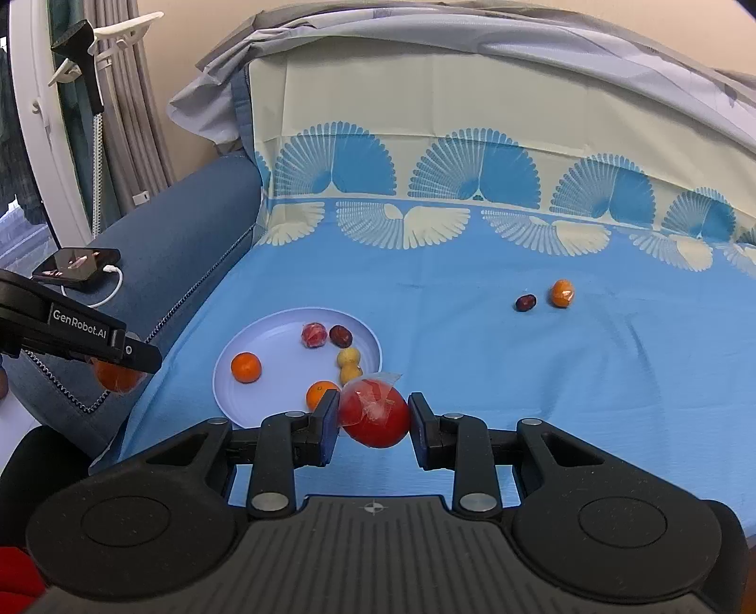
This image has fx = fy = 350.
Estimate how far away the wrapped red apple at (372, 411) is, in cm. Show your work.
True size ~ 2.9 cm
Endpoints: (367, 375), (379, 448)
Size in the image = sqrt((379 - 367)**2 + (448 - 375)**2) = 74 px
Distance = focal length * true size / size in the image = 350 * 2.9 / 74 = 13.7 cm
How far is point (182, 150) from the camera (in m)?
0.94
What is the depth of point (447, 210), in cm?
68.7
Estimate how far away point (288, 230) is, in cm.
71.3
